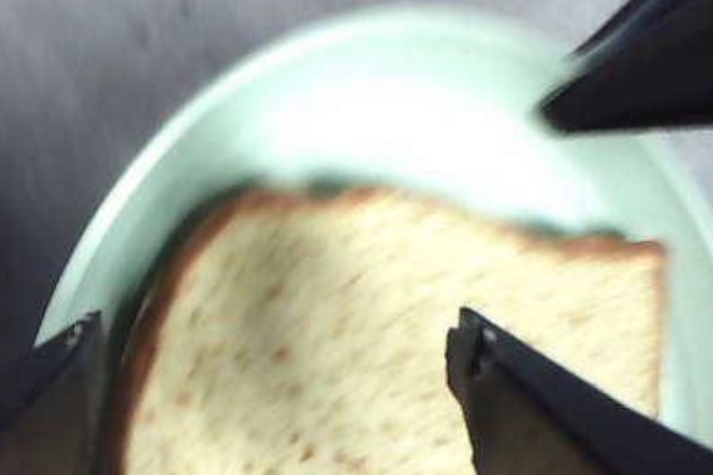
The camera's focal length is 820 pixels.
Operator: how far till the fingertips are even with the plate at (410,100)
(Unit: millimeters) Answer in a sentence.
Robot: In the gripper's forward direction, the gap from the tips to the plate at (410,100) measures 109 millimeters.
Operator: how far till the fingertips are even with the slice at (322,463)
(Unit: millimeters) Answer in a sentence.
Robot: In the gripper's forward direction, the gap from the tips to the slice at (322,463) measures 50 millimeters.
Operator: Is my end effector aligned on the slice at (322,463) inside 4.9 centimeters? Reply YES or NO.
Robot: NO
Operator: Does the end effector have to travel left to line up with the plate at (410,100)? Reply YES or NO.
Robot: NO
